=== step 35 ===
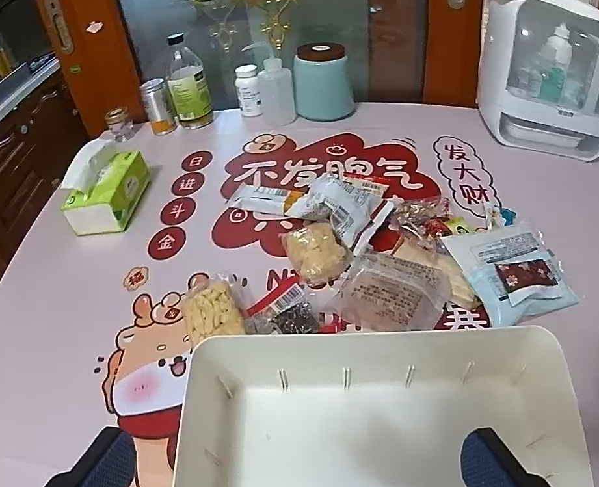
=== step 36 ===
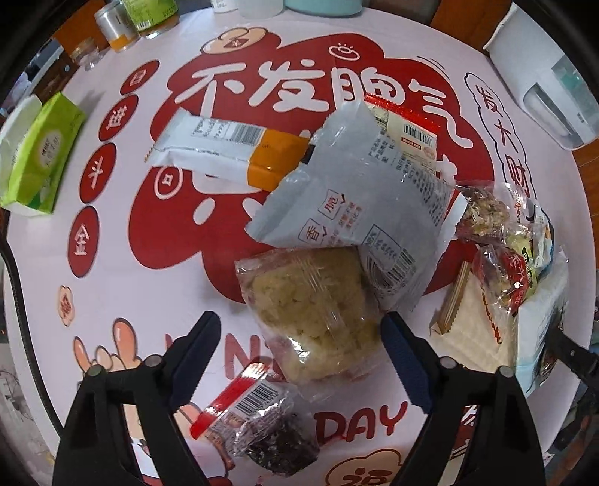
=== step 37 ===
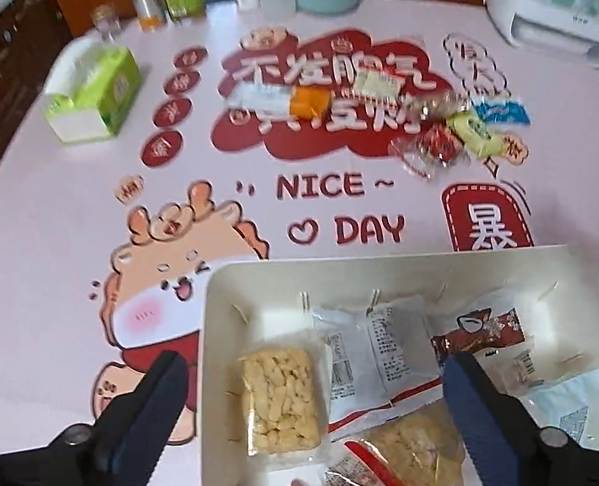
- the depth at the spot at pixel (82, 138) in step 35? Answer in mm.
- approximately 1791mm
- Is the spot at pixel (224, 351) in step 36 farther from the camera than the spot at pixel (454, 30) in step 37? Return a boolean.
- false
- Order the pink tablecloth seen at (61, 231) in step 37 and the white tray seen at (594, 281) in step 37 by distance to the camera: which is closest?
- the white tray
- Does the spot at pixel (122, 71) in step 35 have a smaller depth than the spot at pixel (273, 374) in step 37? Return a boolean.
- false
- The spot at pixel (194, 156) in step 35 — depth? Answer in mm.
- approximately 687mm
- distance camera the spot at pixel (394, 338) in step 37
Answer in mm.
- approximately 269mm
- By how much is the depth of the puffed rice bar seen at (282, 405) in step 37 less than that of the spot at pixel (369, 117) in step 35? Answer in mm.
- 465mm
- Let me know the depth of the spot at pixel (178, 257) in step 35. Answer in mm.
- approximately 511mm
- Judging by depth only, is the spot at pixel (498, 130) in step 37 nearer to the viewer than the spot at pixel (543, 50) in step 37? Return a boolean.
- true
